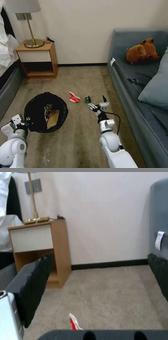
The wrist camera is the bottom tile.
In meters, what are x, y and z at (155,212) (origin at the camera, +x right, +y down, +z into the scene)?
(0.589, -0.270, 0.891)

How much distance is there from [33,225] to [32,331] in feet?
1.91

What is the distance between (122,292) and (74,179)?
0.91 meters

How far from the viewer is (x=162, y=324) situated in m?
0.55

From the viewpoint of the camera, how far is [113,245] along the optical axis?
1168mm

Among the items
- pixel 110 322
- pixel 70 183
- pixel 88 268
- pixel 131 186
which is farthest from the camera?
pixel 88 268

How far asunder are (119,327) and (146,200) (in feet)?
2.92

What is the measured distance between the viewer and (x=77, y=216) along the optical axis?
1.19m

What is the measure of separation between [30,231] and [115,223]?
0.78 meters

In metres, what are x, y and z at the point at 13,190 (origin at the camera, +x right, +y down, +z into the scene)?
(-0.736, -0.516, 1.237)

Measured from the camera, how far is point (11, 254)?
3.697 feet

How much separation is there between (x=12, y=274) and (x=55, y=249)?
1.529 feet

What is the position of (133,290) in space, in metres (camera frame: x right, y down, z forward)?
(0.371, 0.195, 0.820)

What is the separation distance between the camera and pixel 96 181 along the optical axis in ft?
3.56

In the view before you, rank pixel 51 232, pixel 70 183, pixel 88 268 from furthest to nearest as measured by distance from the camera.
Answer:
pixel 88 268
pixel 70 183
pixel 51 232

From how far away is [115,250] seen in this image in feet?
3.85

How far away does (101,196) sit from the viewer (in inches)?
43.38

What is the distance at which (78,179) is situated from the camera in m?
1.11

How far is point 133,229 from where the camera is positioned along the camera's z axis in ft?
3.60

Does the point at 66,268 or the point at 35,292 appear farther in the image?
the point at 66,268

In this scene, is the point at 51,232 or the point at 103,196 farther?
the point at 103,196

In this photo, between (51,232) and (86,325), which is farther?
(51,232)

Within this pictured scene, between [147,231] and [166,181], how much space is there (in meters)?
0.34
